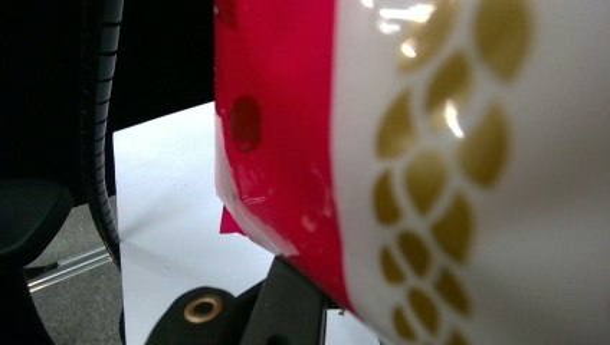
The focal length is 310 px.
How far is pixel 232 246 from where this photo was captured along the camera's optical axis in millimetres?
220

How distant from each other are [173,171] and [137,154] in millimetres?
63

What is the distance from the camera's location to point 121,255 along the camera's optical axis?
0.741 feet

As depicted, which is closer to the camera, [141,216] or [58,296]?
[141,216]

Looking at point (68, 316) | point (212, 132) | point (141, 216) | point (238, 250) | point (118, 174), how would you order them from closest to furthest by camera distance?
point (238, 250) < point (141, 216) < point (118, 174) < point (212, 132) < point (68, 316)

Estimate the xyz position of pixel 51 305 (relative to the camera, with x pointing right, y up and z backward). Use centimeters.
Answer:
(-80.5, -42.3, -98.6)

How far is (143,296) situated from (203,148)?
0.534ft

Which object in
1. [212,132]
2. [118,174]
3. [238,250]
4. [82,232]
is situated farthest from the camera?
[82,232]

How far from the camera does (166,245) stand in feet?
0.75

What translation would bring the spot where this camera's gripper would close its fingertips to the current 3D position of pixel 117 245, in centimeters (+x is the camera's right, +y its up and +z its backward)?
(-14.6, -4.7, -11.6)

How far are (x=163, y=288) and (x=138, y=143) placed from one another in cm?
20.4

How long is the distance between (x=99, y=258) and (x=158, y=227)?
43.26 inches

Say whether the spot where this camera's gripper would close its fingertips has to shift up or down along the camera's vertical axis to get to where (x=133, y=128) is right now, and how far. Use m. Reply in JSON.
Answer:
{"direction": "up", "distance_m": 0.059}

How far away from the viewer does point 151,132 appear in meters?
0.36

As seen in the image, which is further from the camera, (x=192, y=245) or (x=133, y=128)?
(x=133, y=128)

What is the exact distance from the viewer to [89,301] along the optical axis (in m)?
0.98

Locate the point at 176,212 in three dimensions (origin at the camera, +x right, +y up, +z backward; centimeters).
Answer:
(-10.5, -3.2, -25.4)

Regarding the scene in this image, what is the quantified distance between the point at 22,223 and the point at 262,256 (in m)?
0.18

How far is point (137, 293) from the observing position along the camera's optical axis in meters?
0.20

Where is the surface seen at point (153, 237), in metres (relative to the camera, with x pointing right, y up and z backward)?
(-0.114, -0.050, -0.235)

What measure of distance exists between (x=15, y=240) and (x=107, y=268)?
102.4 cm

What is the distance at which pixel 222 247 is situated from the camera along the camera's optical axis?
220 mm

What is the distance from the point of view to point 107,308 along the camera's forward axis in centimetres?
95.9

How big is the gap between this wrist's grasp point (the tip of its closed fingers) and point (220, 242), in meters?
0.14

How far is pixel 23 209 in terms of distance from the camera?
0.24m

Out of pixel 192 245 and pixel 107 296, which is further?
pixel 107 296
